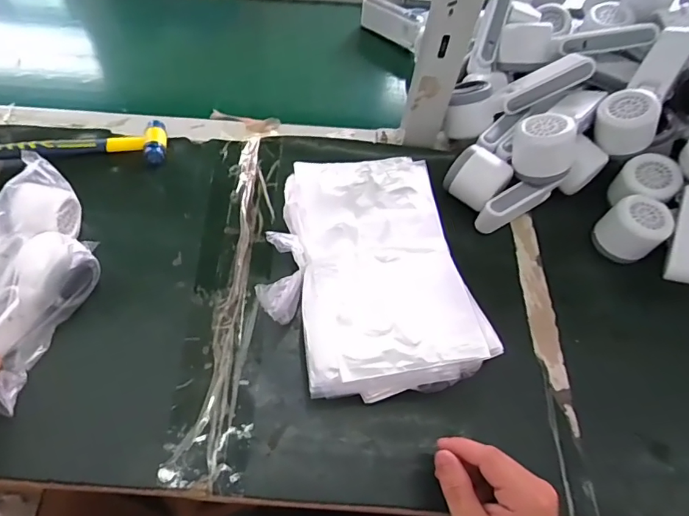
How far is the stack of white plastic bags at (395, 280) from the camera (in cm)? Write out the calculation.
Endpoints: (295, 162), (393, 396)
Actual span ≈ 25.0 cm
Apparent span = √((393 − 295)² + (396 − 162)²) = 254 px
Focal length ≈ 480 px
Distance = focal length × actual span / apparent span = 480 × 25.0 / 254 = 47.2 cm
